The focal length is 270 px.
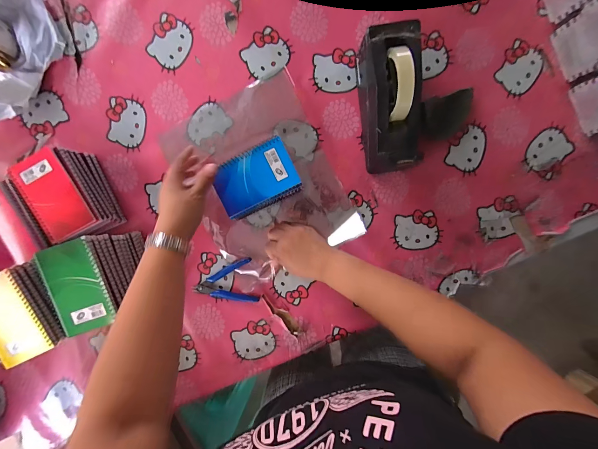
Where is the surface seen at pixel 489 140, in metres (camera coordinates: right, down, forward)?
(0.338, -0.149, 0.479)

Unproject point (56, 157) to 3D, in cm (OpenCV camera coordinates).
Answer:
(-37.9, -10.5, 42.0)

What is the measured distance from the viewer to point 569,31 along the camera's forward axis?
0.43 metres

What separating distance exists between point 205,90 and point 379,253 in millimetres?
430

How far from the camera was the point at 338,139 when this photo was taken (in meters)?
0.48

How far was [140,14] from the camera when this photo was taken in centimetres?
46.1

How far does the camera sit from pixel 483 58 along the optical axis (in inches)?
18.33

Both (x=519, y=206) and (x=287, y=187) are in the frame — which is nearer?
(x=287, y=187)

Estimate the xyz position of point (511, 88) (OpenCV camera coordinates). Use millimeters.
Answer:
(370, -238, 469)

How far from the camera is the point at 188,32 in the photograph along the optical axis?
46.8cm

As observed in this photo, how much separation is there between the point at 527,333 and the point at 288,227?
1311 mm

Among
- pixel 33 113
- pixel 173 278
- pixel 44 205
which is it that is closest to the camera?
pixel 173 278

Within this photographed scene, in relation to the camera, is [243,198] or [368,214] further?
[368,214]

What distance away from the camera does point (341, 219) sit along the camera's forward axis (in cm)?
48.9

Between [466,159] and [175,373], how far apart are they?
0.56 metres

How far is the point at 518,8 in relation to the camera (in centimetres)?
45.6

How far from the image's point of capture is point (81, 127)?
482 mm

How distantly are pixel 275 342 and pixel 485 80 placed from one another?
60.5 centimetres

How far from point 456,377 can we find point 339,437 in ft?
0.54

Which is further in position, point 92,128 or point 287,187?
point 92,128

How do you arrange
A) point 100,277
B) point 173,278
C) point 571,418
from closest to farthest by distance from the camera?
point 571,418
point 173,278
point 100,277

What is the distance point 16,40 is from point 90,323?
1.603 feet

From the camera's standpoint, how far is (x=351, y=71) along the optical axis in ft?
1.54
